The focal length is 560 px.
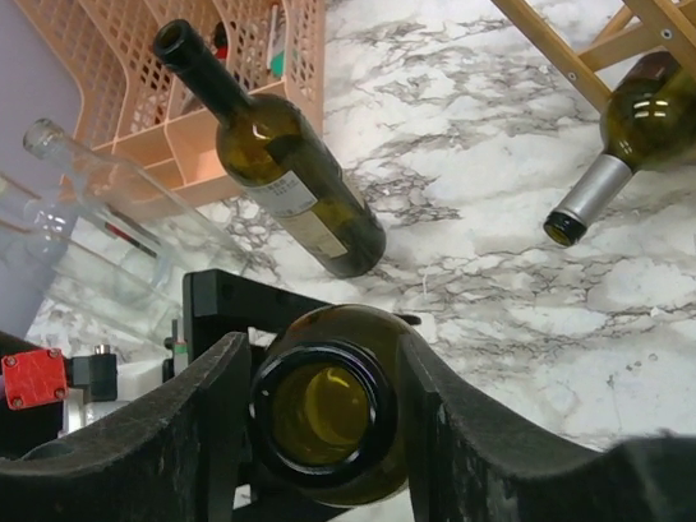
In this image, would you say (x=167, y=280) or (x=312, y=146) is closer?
(x=312, y=146)

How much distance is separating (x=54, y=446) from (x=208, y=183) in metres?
0.61

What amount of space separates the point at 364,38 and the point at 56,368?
62.9cm

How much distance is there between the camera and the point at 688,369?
40.5 cm

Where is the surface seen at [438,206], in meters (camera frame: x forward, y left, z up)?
(0.557, -0.091, 0.055)

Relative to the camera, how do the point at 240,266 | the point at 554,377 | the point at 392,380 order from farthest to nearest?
the point at 240,266
the point at 554,377
the point at 392,380

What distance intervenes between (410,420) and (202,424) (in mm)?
46

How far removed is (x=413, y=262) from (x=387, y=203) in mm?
79

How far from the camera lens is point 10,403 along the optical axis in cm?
18.5

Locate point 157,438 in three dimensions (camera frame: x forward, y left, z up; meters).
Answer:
(0.080, 0.028, -0.026)

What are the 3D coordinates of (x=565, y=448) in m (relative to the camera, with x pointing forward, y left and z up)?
(0.073, -0.029, -0.025)

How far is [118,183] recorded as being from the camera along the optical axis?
1.579 ft

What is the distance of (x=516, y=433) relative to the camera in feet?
0.27

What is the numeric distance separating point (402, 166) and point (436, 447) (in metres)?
0.52

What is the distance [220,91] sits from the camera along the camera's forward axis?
36.9 cm

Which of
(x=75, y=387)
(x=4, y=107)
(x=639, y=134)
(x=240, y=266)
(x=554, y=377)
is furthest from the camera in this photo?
(x=4, y=107)

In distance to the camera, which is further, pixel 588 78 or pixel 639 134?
pixel 588 78

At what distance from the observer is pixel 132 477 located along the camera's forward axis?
0.07 metres

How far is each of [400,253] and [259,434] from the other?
0.42 m

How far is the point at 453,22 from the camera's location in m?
0.66

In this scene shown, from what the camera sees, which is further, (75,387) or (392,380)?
(75,387)

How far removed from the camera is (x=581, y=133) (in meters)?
0.53

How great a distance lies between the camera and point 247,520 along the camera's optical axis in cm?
22.6
